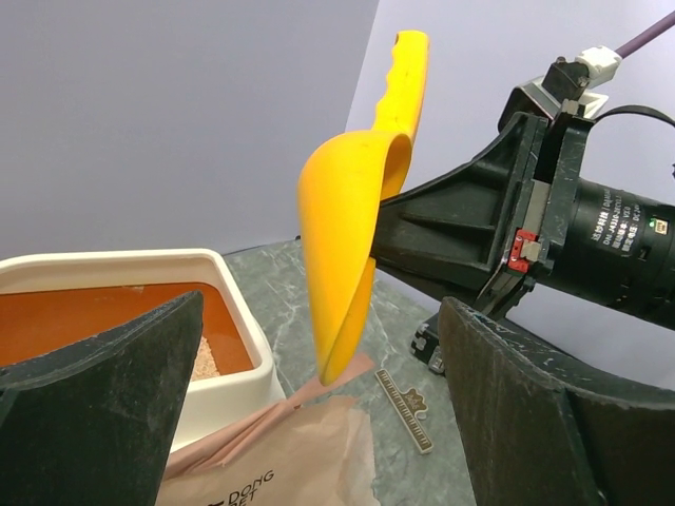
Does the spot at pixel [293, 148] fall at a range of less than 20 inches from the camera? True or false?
False
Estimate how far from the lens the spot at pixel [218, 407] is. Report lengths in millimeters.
370 millimeters
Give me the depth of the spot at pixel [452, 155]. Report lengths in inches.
32.4 inches
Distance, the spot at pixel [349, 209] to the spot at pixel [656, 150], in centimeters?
68.0 centimeters
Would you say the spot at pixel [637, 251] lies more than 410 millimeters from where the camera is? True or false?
False
